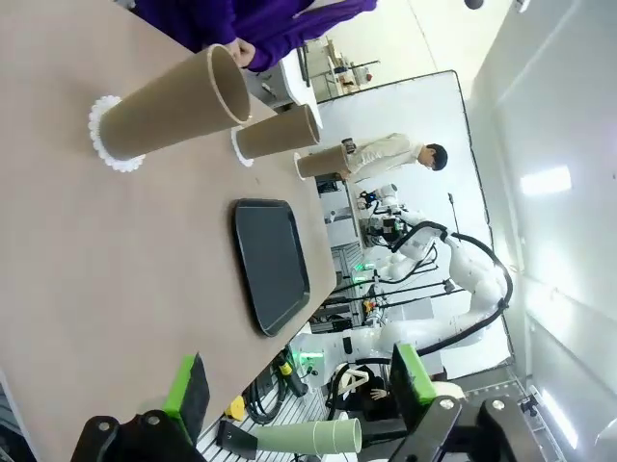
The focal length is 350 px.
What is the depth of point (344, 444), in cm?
68.1
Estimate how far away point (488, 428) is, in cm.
8.2
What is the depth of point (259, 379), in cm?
85.1
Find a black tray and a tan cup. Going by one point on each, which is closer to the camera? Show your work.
Black tray: at (264, 221), depth ≈ 76.7 cm
Tan cup: at (200, 98), depth ≈ 29.0 cm
Depths: 29.0 < 76.7
Answer: tan cup
